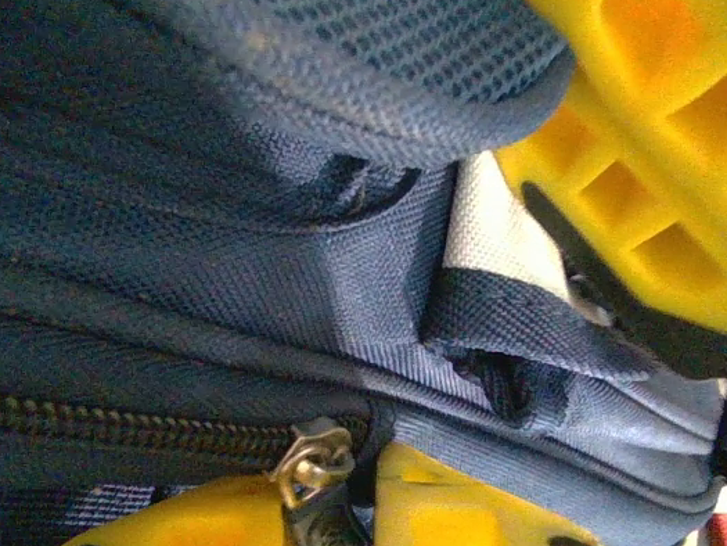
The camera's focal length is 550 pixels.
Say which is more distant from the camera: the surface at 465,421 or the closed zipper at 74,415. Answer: the surface at 465,421
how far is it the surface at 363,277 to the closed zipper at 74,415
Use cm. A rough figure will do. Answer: approx. 5 centimetres
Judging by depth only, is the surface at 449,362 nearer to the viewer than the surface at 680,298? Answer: no
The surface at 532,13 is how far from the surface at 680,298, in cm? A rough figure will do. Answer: approx. 4 centimetres
